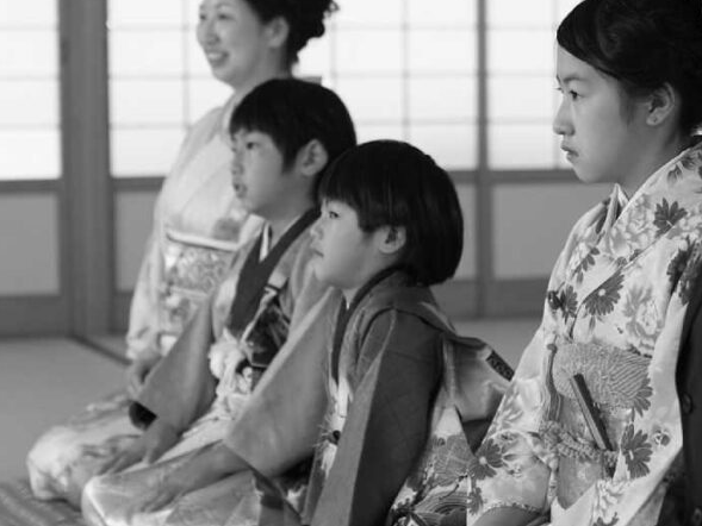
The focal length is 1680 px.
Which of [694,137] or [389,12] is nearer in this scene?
[694,137]

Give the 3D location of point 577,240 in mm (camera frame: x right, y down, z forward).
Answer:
(292, -28, 2155)

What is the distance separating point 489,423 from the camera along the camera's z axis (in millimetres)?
2687

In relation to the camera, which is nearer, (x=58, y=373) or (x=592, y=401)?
(x=592, y=401)

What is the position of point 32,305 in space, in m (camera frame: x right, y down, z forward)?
(-1.35, 0.18, 7.15)

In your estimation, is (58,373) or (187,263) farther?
(58,373)

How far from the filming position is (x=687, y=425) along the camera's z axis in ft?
5.36

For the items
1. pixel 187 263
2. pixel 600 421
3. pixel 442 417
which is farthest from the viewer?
pixel 187 263

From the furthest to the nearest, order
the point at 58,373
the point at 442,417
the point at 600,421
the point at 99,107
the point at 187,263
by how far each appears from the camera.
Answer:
1. the point at 99,107
2. the point at 58,373
3. the point at 187,263
4. the point at 442,417
5. the point at 600,421

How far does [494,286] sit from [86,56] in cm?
206

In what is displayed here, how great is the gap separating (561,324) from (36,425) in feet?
10.2

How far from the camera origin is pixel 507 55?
7.61 m

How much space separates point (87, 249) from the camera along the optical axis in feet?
23.5

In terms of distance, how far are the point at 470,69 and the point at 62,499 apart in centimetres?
418

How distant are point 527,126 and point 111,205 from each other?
6.30ft

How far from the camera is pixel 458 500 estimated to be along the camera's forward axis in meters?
2.60

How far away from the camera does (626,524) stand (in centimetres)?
183

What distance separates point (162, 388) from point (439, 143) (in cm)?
415

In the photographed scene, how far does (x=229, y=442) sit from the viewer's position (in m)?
3.05

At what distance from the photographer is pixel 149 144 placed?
725 cm

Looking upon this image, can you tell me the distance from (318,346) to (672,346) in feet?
4.43

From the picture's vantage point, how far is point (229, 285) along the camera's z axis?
3.49 m

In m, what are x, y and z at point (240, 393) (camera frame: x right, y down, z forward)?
(-0.23, 0.27, 3.44)
